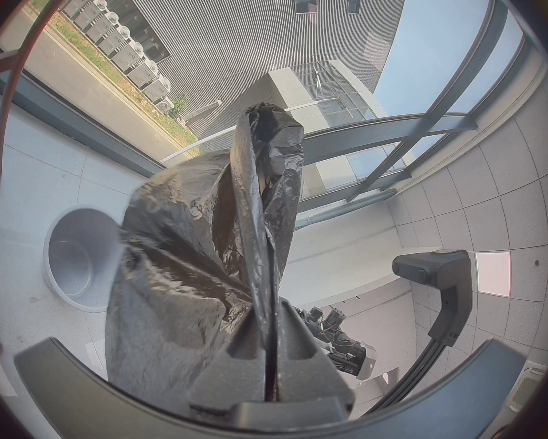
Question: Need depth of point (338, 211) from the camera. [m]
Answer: 2.69 meters.

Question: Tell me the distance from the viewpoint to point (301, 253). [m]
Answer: 2.90 meters.

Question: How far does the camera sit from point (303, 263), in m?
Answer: 2.86 meters.

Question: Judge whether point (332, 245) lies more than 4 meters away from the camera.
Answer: Nope.

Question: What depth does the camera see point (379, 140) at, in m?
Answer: 0.90 meters.

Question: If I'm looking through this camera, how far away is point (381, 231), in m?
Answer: 2.77 meters.

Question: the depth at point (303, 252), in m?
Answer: 2.91 meters.

